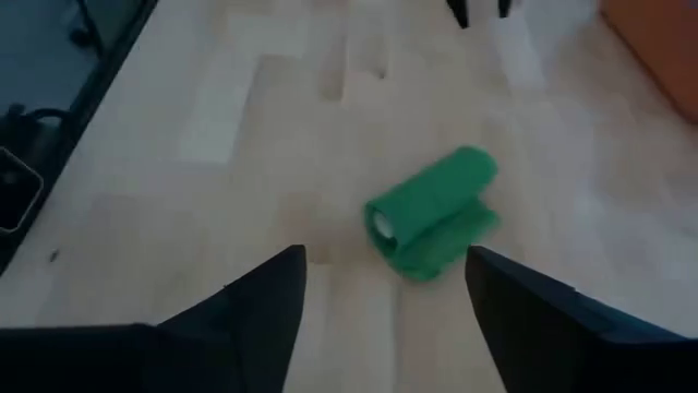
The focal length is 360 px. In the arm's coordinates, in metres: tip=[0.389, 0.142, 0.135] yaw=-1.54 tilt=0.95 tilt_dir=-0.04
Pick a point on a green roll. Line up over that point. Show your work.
Green roll: pixel (428, 218)
Where the gripper would land: (347, 346)
Error right in the image ~ 0.051 m
Error up in the image ~ 0.077 m
Image right, in the arm's axes = (cos(yaw), sin(yaw)) = (cos(-1.54), sin(-1.54)) = (0.031, -1.000)
Image up, in the arm's axes = (-sin(yaw), cos(yaw)) = (1.000, 0.031)
Move = error right * image right + error up * image up = 0.051 * (0.031, -1.000) + 0.077 * (1.000, 0.031) = (0.079, -0.049) m
Target = tip + move = (0.389, 0.142) + (0.079, -0.049) = (0.468, 0.093) m
Distance to move = sqrt(0.079**2 + (-0.049)**2) = 0.093 m
Lined up before the move (within 0.02 m)? 0.093 >= 0.02, so no
